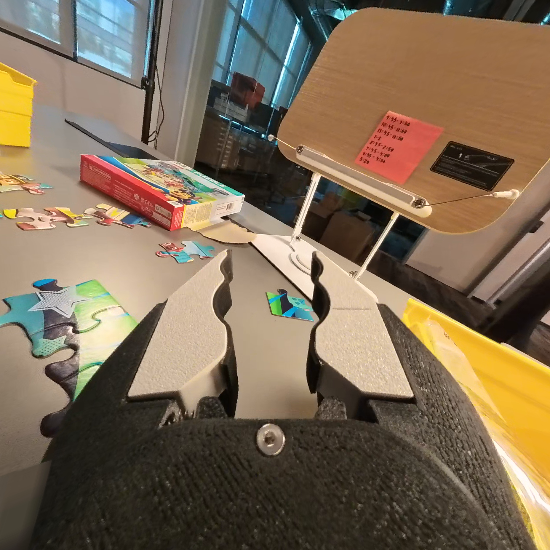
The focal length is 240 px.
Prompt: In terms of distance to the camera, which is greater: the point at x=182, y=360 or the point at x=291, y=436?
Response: the point at x=182, y=360

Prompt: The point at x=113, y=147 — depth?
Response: 58 centimetres

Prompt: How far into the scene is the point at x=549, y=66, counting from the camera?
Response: 26 centimetres

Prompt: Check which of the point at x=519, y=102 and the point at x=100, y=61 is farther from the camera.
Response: the point at x=100, y=61

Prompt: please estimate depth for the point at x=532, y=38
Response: 26 centimetres

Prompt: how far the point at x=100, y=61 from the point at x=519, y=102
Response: 363 centimetres

